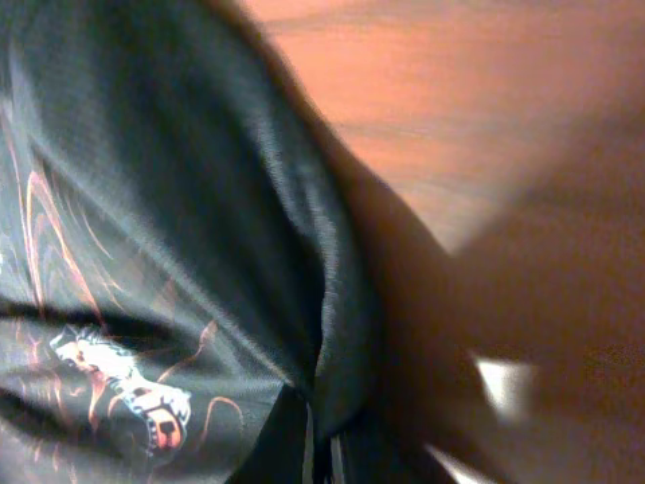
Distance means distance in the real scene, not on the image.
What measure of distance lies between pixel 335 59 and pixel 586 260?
5.4cm

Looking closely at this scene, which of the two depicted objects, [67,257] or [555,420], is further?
[67,257]

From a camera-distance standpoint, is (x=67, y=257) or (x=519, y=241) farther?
(x=67, y=257)

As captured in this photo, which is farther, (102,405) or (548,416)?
(102,405)

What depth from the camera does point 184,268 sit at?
11.9cm

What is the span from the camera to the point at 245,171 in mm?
108

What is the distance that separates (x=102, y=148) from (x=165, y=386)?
3.15 inches

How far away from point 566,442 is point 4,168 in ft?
0.778

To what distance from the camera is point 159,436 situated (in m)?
0.154

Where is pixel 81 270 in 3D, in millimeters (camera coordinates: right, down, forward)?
(-95, 11, 170)

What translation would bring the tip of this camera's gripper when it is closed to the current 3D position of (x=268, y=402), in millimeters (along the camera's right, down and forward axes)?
(-14, 8, 19)

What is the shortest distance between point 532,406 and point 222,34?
0.102 meters

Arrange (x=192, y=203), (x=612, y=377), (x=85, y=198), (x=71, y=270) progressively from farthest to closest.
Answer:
(x=71, y=270)
(x=85, y=198)
(x=192, y=203)
(x=612, y=377)

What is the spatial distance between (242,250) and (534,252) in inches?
2.72

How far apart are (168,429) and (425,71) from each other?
0.141m

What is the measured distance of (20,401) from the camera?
9.55 inches

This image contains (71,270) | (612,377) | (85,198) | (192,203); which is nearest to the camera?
(612,377)

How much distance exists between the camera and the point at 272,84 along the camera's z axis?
0.097 meters

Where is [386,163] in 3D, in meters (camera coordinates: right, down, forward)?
(0.012, -0.014, 0.079)

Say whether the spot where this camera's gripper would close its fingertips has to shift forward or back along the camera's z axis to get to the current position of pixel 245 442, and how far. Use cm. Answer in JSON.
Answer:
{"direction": "forward", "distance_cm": 2.8}

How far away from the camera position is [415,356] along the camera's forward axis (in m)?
0.085

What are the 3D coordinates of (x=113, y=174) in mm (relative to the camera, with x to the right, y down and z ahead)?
(-63, -21, 131)

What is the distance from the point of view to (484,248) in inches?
2.76

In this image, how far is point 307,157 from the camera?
0.093m

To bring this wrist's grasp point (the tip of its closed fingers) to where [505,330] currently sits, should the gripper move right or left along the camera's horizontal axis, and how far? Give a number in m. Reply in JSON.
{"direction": "right", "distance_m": 0.031}

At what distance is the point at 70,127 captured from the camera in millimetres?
141

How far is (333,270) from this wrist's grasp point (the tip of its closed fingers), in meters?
0.028
